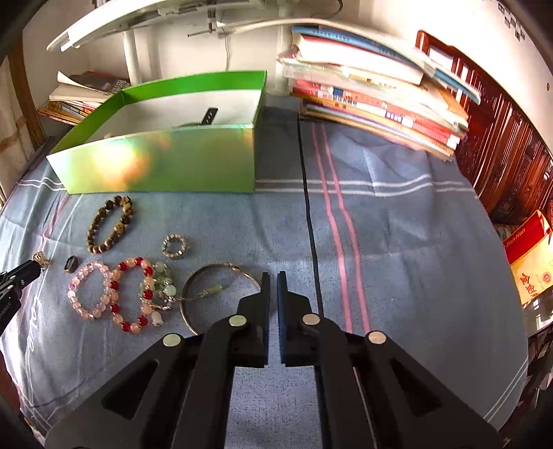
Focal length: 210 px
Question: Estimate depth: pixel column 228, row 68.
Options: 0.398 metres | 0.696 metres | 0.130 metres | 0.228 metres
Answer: 0.398 metres

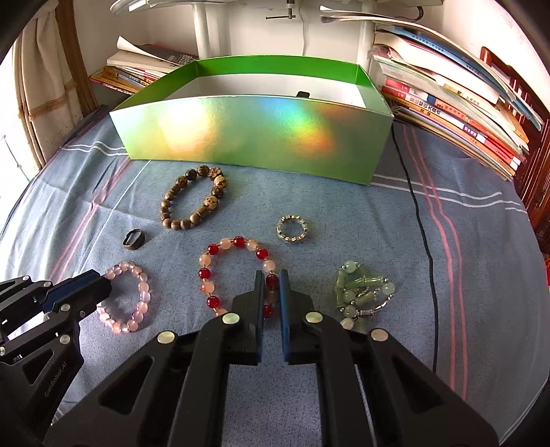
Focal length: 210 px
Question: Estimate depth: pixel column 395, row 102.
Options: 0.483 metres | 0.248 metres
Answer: 0.248 metres

